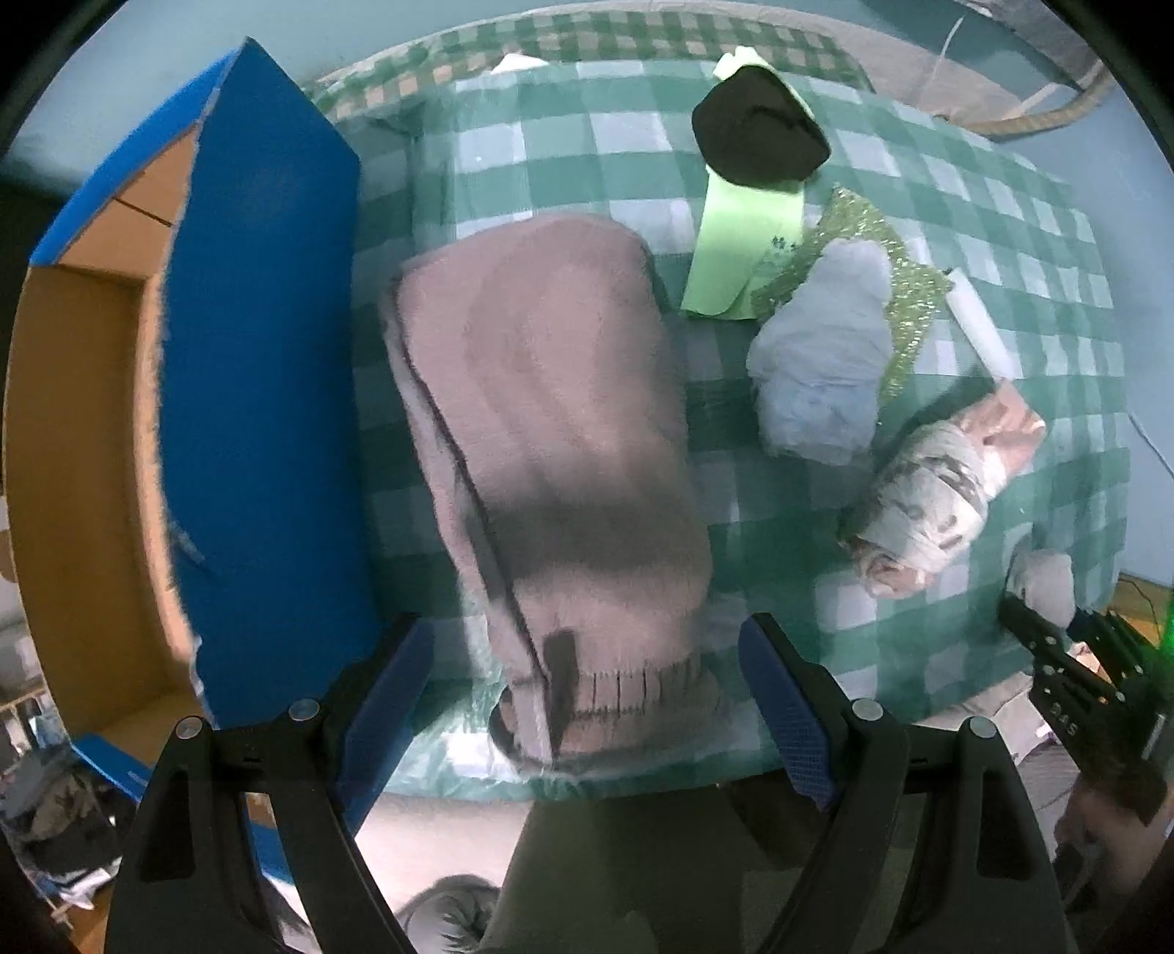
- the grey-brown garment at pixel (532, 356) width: 3.3 in
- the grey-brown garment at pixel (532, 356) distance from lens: 5.5 in
